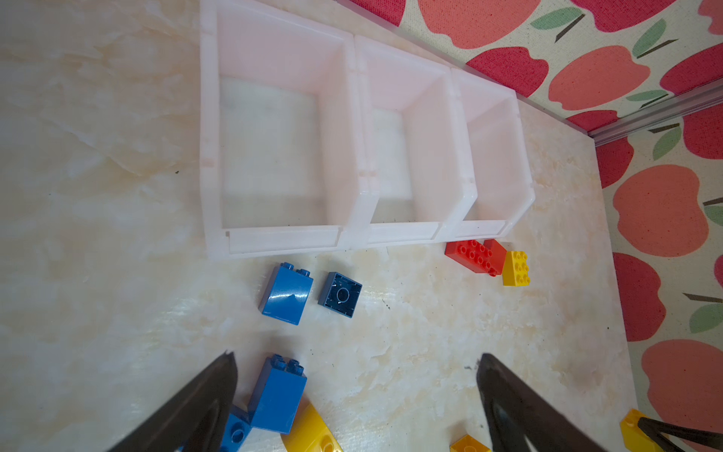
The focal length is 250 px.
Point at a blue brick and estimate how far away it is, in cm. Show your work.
Position in the image: (342, 289)
Edge pixels: (324, 286), (357, 301)
Apparent span = √((357 − 324)² + (301 − 286)²) = 36 px
Physical span ≈ 3.6 cm
Distance = focal length × physical span / apparent span = 250 × 3.6 / 36 = 25.0 cm
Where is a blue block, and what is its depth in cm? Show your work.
Position in the image: (284, 297)
Edge pixels: (267, 285), (306, 299)
Apparent span = √((306 − 267)² + (299 − 285)²) = 41 px
Physical span ≈ 3.4 cm
Distance = focal length × physical span / apparent span = 250 × 3.4 / 41 = 20.7 cm
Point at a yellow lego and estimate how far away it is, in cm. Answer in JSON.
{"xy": [516, 269], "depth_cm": 36.4}
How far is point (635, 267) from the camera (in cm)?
55.9
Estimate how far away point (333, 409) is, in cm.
24.1
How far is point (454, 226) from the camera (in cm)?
28.2
